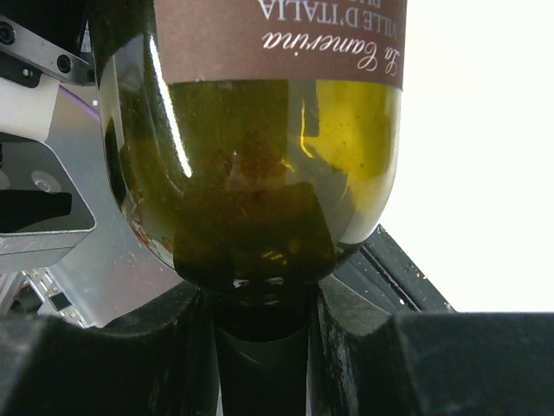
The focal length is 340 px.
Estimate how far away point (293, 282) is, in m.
0.085
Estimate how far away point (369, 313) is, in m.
0.079
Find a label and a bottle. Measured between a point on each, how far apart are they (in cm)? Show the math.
Label: pixel (210, 39), depth ≈ 6.4 cm
Bottle: pixel (251, 112), depth ≈ 6.6 cm
Gap across the image ≈ 1.5 cm
Depth gap = 6.6 - 6.4 = 0.2 cm
Distance = √(gap across the image² + depth gap²) = √(1.5² + 0.2²) = 1.5 cm
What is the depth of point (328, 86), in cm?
6.9
